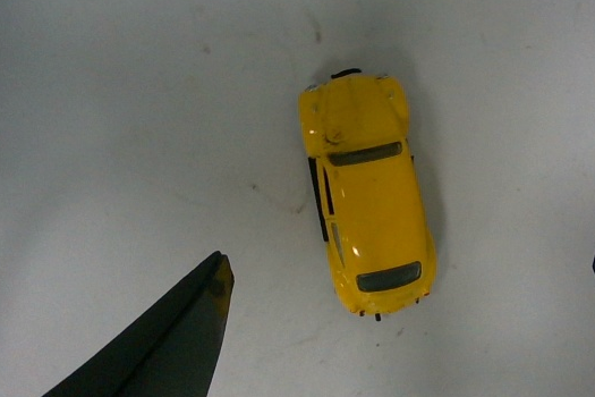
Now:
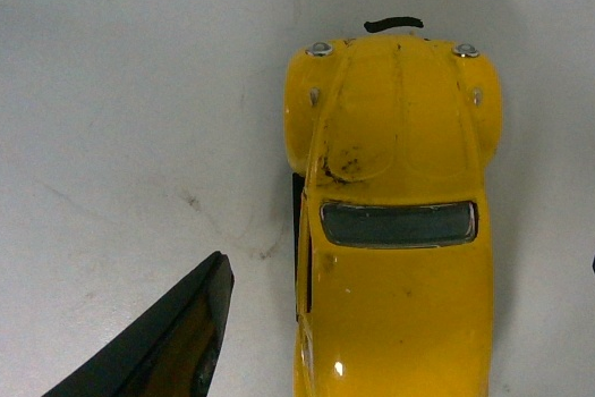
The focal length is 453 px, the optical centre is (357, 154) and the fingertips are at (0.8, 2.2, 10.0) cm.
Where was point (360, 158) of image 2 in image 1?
[341, 131]
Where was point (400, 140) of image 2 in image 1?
[359, 120]
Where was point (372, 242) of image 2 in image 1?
[354, 163]
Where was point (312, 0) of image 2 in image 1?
[302, 69]
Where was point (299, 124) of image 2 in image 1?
[309, 124]
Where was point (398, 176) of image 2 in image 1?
[360, 135]
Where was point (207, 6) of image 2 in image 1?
[249, 81]
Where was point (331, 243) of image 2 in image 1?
[335, 166]
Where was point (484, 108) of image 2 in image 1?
[395, 99]
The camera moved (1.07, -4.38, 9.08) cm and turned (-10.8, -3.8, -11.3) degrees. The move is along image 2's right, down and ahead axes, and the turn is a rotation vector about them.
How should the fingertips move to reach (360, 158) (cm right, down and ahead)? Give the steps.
Same point in image 1: (341, 131)
Lens distortion: small
With the camera's turn undone = (341, 131) rotated by (10.8, 3.8, 11.3) degrees = (384, 44)
Shift in y = 44 - 158 = -114 px
Pixels from centre = 44 - 154 = -110 px
Depth = (focal length * move down - pixels from centre * move ahead) / shift = (453 * (-4.38) - (-110) * 9.08) / (-114) = (-1984.14 - (-998.8)) / (-114) = -985.34 / (-114) = 8.6 cm
Right of the camera = (x - centre x) * depth / focal length = (360 - 357) * 8.6 / 453 = 0.1 cm
Down from the camera = (y - centre y) * depth / focal length = (158 - 154) * 8.6 / 453 = 0.1 cm
Offset = (right, down, depth) - fingertips = (0.1, 0.1, 8.6) - (0.8, 2.2, 10.0) = (-0.7, -2.1, -1.4) cm
Is that point where the fingertips would close? no
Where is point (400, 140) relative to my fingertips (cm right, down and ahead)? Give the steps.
Same point in image 1: (359, 120)
Lens distortion: small
With the camera's turn undone = (359, 120) rotated by (10.8, 3.8, 11.3) degrees = (405, 36)
Shift in y = 36 - 140 = -104 px
Pixels from centre = 36 - 154 = -118 px
Depth = (focal length * move down - pixels from centre * move ahead) / shift = (453 * (-4.38) - (-118) * 9.08) / (-104) = (-1984.14 - (-1071.44)) / (-104) = -912.7 / (-104) = 8.8 cm
Right of the camera = (x - centre x) * depth / focal length = (400 - 357) * 8.8 / 453 = 0.8 cm
Down from the camera = (y - centre y) * depth / focal length = (140 - 154) * 8.8 / 453 = -0.3 cm
Offset = (right, down, depth) - fingertips = (0.8, -0.3, 8.8) - (0.8, 2.2, 10.0) = (0.0, -2.5, -1.2) cm
Is that point where the fingertips would close? no
